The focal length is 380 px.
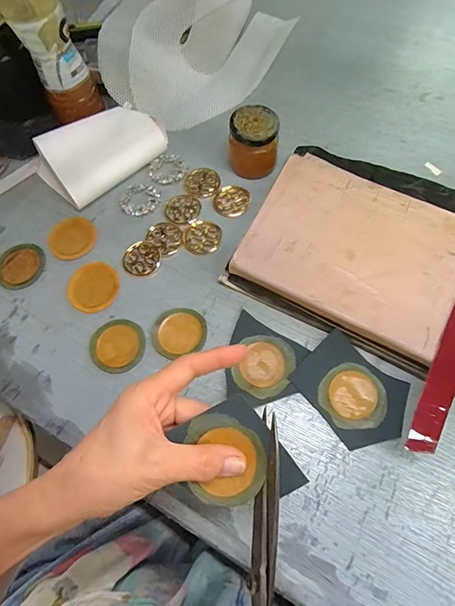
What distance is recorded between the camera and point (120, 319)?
42.4 centimetres

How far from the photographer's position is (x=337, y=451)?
0.358 metres

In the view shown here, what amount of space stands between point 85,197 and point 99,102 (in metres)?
0.166

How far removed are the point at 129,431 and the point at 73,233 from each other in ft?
0.996

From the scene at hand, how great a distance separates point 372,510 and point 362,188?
0.324 m

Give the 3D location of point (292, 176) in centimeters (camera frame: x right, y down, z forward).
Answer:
(7.6, -14.6, 43.5)

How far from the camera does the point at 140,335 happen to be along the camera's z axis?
1.362ft

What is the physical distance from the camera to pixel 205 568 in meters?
0.403

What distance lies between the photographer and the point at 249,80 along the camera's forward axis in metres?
0.559

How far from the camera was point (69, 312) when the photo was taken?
431 millimetres

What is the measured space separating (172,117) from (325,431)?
0.461 metres

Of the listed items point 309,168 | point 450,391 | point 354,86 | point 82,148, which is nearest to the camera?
point 450,391

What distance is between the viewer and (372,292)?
37.0 centimetres

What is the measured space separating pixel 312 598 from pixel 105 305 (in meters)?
0.336

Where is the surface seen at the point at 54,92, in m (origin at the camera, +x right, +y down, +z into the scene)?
(-0.224, -0.273, 0.490)

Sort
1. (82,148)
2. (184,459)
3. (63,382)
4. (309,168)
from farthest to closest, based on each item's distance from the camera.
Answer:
(82,148) > (309,168) > (63,382) > (184,459)

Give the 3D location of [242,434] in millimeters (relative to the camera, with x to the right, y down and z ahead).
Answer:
(11, 95, 277)

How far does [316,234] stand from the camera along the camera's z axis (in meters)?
0.403

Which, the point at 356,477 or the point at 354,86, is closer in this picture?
the point at 356,477

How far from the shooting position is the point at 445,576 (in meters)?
0.315

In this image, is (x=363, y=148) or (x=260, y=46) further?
(x=260, y=46)

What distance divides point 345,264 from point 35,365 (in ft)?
1.122
